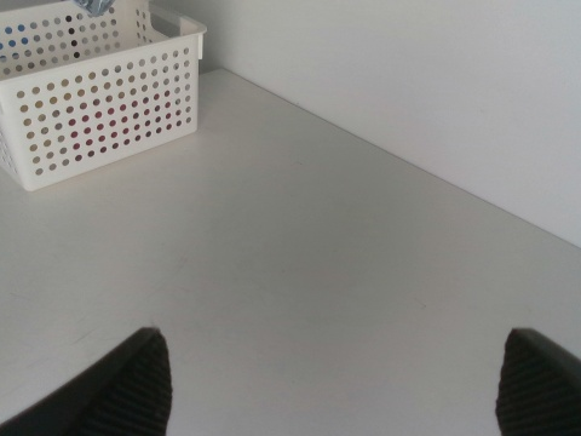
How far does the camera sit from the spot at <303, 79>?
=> About 797 mm.
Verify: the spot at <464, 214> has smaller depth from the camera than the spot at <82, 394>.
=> no
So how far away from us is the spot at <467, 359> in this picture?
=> The depth is 477 mm.
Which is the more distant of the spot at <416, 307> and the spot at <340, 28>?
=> The spot at <340, 28>, it's more distant.
